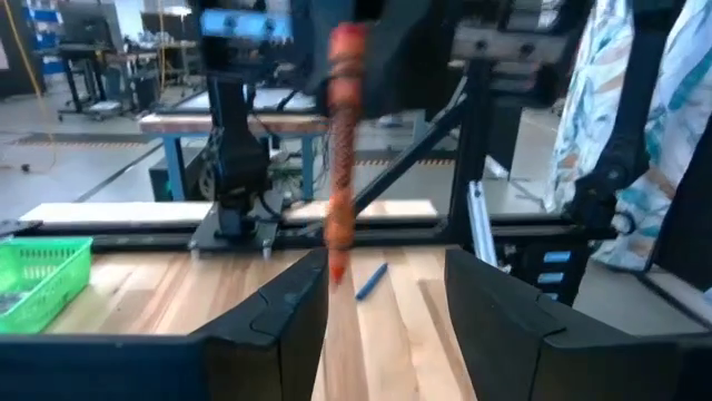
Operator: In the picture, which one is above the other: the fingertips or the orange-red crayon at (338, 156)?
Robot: The orange-red crayon at (338, 156).
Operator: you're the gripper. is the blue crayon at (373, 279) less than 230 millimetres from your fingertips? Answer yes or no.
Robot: No.
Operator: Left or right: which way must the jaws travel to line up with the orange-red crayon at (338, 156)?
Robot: left
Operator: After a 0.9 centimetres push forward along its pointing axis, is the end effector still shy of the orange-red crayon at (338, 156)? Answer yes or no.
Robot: Yes.
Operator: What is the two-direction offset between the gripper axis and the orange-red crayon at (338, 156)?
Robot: Left: 17 millimetres, up: 29 millimetres.
